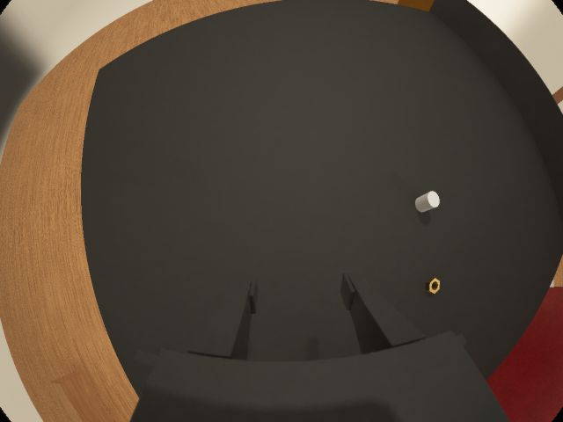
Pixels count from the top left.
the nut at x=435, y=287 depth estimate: 19.3cm.
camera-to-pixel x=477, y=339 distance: 17.6cm.
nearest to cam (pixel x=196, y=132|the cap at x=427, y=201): The cap at x=427, y=201.
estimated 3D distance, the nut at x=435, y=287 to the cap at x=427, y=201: 10.1cm.
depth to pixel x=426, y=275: 20.0cm.
